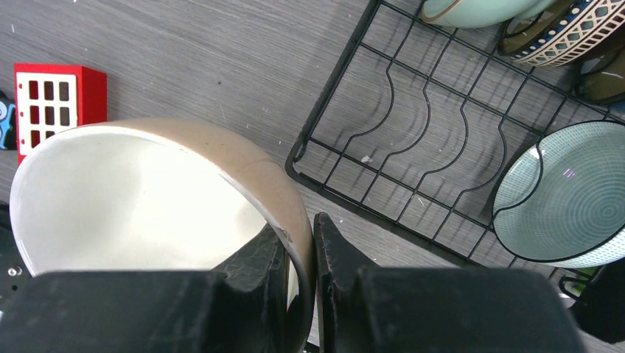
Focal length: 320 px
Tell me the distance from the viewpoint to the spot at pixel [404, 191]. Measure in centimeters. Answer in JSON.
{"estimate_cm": 29.9}
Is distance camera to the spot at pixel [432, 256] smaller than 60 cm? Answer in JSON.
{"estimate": true}
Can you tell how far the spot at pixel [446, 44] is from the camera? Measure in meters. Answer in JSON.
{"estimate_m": 0.281}
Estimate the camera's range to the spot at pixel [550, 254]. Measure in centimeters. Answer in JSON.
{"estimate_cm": 22.1}
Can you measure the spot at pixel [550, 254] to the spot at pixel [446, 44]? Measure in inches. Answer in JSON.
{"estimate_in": 7.5}
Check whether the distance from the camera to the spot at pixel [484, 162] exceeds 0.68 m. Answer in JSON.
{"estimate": false}
